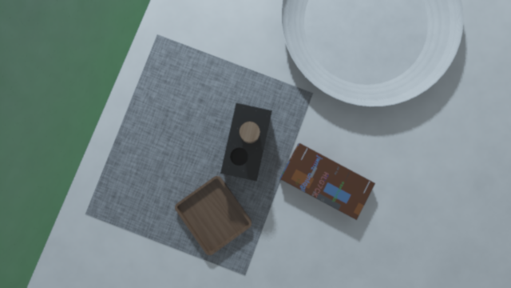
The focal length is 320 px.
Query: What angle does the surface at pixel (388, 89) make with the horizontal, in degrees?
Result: 25
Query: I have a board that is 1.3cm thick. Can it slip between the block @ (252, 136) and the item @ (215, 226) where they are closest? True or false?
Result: false
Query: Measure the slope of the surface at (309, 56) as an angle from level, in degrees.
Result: 23
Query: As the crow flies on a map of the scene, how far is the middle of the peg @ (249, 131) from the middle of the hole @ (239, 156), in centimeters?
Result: 3.5
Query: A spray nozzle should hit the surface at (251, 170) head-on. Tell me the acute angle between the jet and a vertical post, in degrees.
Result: 0
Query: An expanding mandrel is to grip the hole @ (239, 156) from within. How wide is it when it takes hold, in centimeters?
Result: 2.5
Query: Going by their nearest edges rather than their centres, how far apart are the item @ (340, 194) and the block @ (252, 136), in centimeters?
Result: 3.4
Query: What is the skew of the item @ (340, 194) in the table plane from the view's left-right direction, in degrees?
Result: 28
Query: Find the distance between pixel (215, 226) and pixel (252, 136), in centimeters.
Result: 16.5
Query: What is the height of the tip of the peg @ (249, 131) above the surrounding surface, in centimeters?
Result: 3.4
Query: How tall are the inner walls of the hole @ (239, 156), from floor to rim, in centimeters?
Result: 4.5
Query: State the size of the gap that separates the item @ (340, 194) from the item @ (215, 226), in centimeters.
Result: 7.2
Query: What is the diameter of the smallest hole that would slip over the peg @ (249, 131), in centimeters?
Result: 2.6
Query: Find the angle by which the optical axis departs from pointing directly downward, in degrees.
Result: 3
